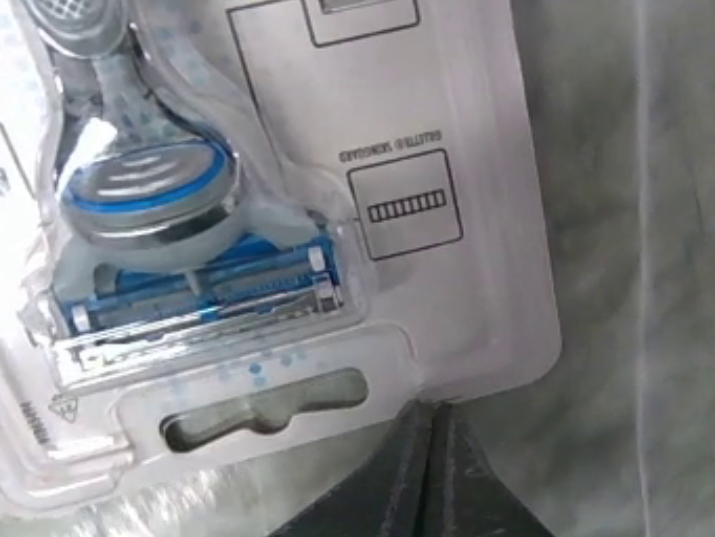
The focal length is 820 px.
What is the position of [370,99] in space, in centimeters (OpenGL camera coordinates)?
(0.2, 2.7, -13.3)

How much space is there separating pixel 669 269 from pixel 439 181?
0.154 ft

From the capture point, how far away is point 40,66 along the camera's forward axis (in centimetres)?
13.0

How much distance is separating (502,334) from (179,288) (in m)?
0.06

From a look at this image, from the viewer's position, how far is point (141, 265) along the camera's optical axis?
0.13m

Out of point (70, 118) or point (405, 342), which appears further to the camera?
point (405, 342)

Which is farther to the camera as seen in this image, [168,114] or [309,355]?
[309,355]

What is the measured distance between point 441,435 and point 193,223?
0.05 meters

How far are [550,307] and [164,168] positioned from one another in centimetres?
6.9

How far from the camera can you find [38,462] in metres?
0.15

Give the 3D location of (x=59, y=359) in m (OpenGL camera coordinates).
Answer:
(-0.049, -0.015, -0.143)

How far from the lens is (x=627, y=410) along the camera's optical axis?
152 millimetres

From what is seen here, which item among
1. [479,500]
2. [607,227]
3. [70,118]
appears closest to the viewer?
[479,500]

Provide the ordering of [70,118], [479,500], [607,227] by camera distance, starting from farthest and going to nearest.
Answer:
[607,227] → [70,118] → [479,500]

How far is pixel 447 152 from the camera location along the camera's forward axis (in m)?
0.14

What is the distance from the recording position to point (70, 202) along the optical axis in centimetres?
12.2

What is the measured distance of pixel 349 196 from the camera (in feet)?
0.45

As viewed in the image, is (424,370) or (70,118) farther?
(424,370)

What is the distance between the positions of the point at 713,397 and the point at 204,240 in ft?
0.33

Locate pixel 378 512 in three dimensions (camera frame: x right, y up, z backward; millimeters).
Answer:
(2, -27, -91)

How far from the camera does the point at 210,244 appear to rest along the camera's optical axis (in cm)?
12.7

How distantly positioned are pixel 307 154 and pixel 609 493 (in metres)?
0.09

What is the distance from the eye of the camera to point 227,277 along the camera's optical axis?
0.13 meters
